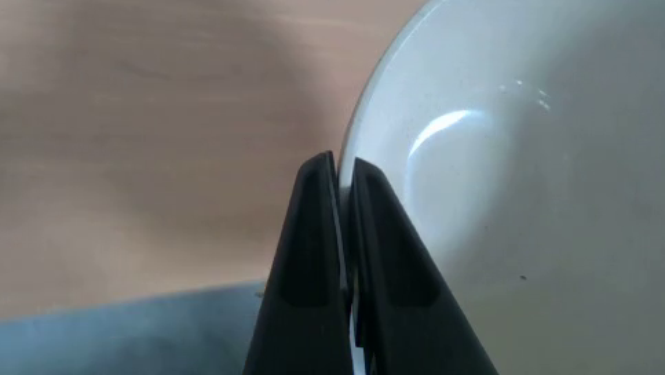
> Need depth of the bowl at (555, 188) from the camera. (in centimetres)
It's 17.4 centimetres away.
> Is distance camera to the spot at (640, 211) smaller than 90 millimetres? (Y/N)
N
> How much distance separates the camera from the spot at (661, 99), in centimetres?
Somewhere near 15.7 centimetres.
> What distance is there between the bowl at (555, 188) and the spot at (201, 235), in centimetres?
Best guess: 13.9 centimetres.
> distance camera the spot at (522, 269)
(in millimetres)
171 millimetres from the camera.
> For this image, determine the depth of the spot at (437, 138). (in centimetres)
Approximately 16.7 centimetres.
